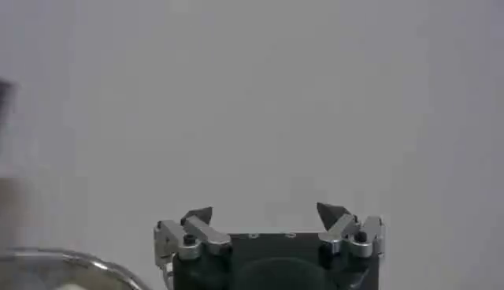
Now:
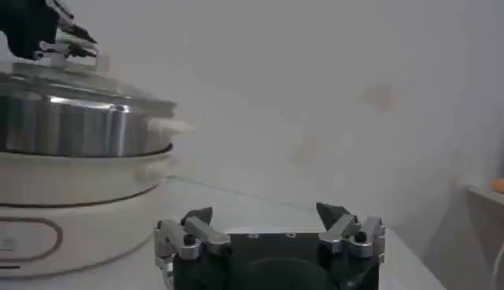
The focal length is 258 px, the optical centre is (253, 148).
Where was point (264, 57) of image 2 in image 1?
[310, 213]
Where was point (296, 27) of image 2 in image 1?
[356, 180]
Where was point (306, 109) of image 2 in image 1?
out of view
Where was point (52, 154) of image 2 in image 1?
out of view
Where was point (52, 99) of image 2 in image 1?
out of view
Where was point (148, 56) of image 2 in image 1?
[174, 185]
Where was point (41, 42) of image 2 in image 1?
out of view
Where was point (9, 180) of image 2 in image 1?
out of view
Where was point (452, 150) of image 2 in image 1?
out of view
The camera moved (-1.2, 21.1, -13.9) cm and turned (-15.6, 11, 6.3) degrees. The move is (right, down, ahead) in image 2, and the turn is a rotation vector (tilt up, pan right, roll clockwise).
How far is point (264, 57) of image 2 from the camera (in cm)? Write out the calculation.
Match in image 1: (310, 213)
Lens distortion: small
Corrected for the turn = (310, 213) rotated by (15.6, -11, -6.3) degrees = (261, 137)
Parallax in y = 137 − 57 = 80 px
Pixels from centre = 137 − 148 = -11 px
Depth = (focal length × move down − pixels from centre × move ahead) / parallax = (258 × 21.1 − (-11) × (-13.9)) / 80 = (5443.8 − 152.9) / 80 = 5290.9 / 80 = 66.1 cm
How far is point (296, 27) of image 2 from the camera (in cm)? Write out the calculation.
Match in image 1: (356, 180)
Lens distortion: small
Corrected for the turn = (356, 180) rotated by (15.6, -11, -6.3) degrees = (301, 101)
Parallax in y = 101 − 27 = 74 px
Pixels from centre = 101 − 148 = -47 px
Depth = (focal length × move down − pixels from centre × move ahead) / parallax = (258 × 21.1 − (-47) × (-13.9)) / 74 = (5443.8 − 653.3) / 74 = 4790.5 / 74 = 64.7 cm
